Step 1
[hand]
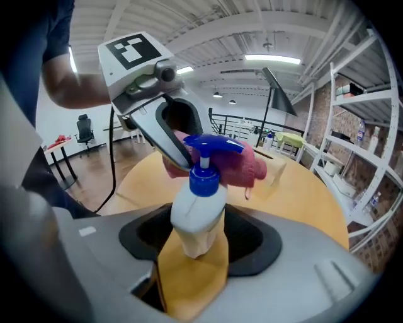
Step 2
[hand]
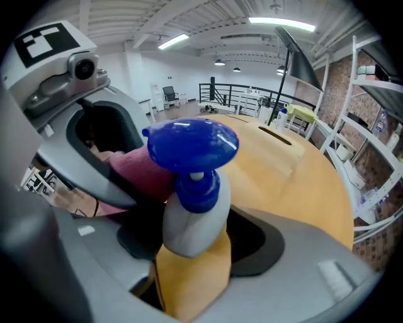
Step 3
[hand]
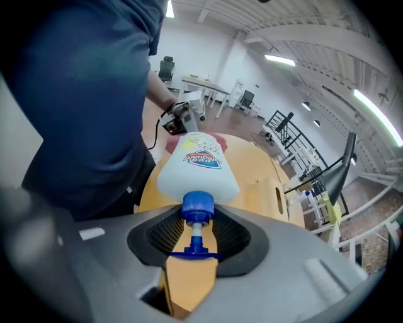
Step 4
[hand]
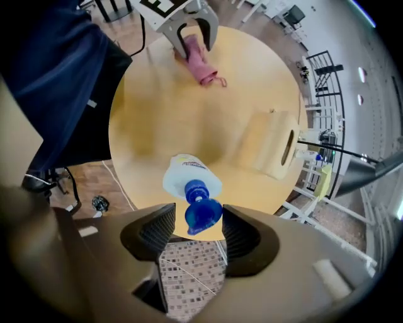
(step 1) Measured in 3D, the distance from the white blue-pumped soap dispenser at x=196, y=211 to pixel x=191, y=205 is 0.7 cm.
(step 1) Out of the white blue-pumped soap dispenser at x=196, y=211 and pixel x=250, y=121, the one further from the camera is pixel x=250, y=121.
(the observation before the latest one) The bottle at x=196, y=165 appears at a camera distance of 10.0 cm.
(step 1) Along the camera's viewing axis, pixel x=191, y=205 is 7.7 cm out.
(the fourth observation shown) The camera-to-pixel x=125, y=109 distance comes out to 20.0 cm.
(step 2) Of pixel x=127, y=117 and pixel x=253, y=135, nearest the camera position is pixel x=127, y=117.
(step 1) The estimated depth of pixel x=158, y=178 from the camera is 32.3 cm.
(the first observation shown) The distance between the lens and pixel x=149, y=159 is 44.6 cm.
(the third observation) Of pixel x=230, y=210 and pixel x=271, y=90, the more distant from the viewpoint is pixel x=271, y=90.
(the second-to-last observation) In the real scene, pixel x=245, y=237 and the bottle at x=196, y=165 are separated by 7.7 cm, point to point.
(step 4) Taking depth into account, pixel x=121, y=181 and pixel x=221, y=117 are 35.2 cm apart.
